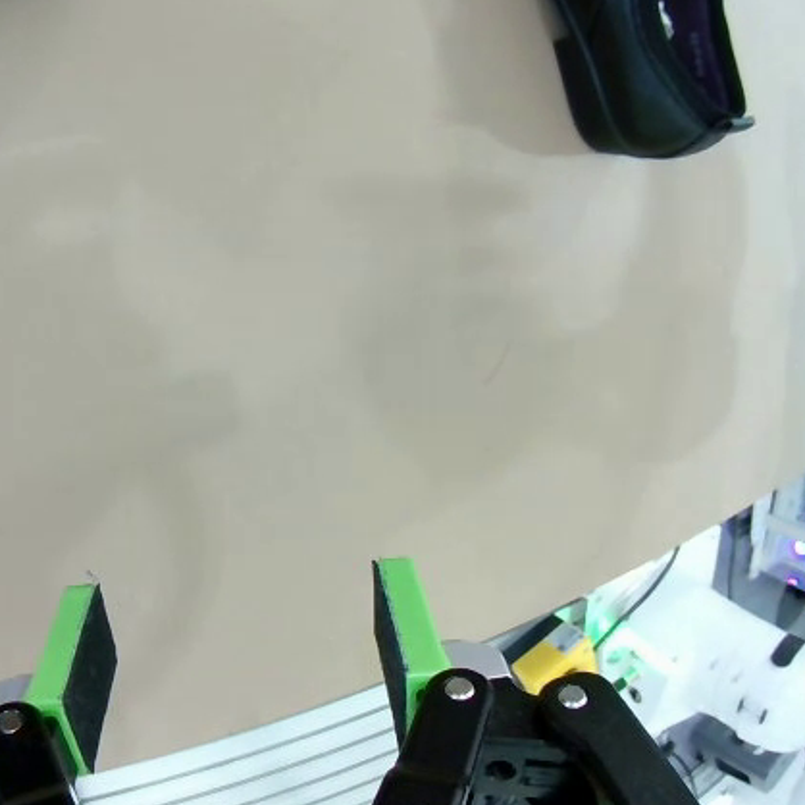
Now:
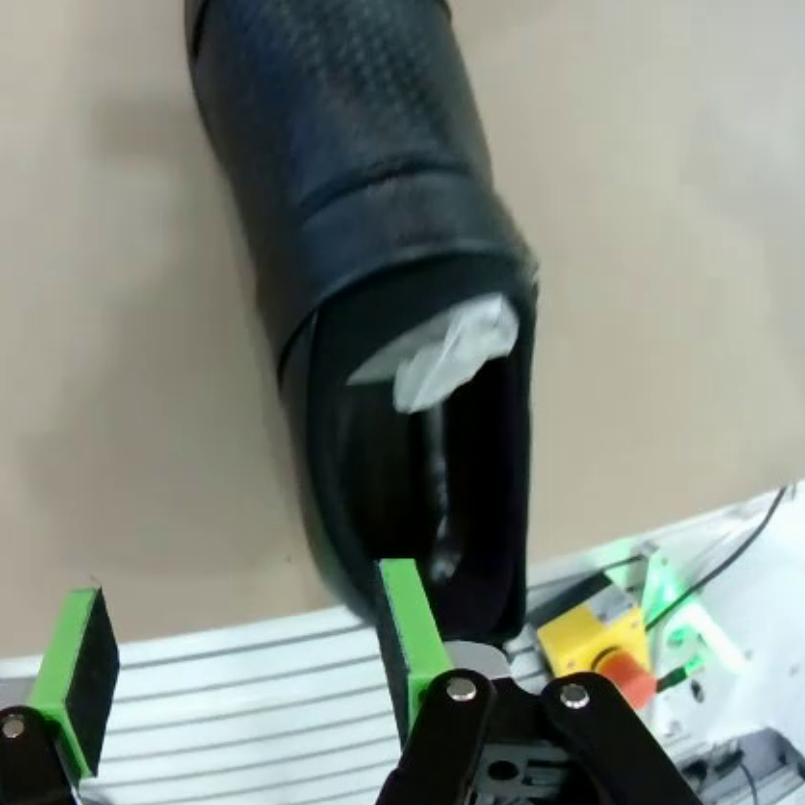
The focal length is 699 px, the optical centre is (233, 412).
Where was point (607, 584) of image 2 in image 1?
[559, 622]
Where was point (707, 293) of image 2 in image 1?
[640, 421]
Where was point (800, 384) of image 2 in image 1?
[701, 466]
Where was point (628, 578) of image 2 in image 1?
[572, 616]
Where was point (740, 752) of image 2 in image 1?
[670, 742]
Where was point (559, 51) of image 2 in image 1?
[559, 280]
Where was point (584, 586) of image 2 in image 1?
[541, 627]
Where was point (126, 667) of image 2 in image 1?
[203, 742]
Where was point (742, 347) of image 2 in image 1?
[662, 451]
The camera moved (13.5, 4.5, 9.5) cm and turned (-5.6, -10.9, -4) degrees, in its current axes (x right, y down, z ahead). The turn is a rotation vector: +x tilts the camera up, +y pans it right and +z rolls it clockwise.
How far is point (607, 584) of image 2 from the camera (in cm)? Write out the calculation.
In image 1: (559, 622)
Lens distortion: too large to triangulate
Depth ≈ 46.4 cm
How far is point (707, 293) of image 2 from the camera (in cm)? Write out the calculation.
In image 1: (640, 421)
Lens distortion: too large to triangulate
Depth ≈ 26.4 cm
